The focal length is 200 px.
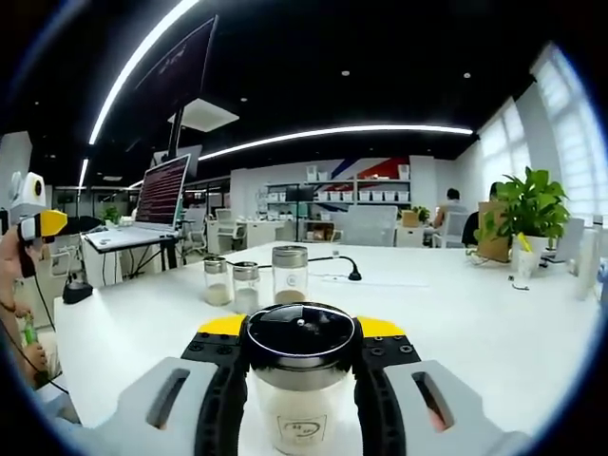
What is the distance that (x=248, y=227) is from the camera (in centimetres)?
361.4

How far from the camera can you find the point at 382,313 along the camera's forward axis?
1.069 ft

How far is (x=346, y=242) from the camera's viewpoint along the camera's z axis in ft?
5.42

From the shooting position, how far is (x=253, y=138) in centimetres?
422.6

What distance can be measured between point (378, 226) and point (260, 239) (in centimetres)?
261.3

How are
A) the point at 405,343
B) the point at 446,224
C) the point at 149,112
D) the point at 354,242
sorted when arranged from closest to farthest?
the point at 405,343 → the point at 149,112 → the point at 354,242 → the point at 446,224

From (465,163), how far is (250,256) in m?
4.97

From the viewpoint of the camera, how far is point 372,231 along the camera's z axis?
1.51 meters

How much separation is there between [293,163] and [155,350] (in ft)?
18.52

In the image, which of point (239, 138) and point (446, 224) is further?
point (239, 138)

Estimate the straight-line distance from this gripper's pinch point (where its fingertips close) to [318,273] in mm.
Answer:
477

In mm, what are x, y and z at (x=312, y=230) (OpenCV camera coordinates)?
(274, 82, 5647)

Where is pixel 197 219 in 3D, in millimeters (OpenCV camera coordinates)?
(-1509, -108, 2601)

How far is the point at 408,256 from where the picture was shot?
80.4 centimetres

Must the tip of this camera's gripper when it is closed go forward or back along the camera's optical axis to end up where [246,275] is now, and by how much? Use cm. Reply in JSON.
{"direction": "forward", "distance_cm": 19.2}

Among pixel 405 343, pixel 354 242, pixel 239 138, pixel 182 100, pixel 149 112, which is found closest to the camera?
pixel 405 343

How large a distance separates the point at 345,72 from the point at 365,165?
342.5cm

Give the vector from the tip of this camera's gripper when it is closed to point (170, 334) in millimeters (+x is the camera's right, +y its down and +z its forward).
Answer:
(-213, 109, 97)

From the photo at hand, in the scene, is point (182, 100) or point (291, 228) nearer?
point (182, 100)

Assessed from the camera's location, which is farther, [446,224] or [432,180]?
[432,180]

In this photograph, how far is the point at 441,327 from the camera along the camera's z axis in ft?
0.79

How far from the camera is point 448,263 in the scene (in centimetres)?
61.9

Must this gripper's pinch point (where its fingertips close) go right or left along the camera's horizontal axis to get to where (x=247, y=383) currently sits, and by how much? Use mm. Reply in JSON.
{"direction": "left", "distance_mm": 70}

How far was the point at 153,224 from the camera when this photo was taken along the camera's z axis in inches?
21.37

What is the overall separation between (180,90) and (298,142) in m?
4.82

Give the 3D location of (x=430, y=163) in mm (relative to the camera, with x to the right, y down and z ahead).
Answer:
(3333, -1651, 4243)

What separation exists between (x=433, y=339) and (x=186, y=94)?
2.547 ft
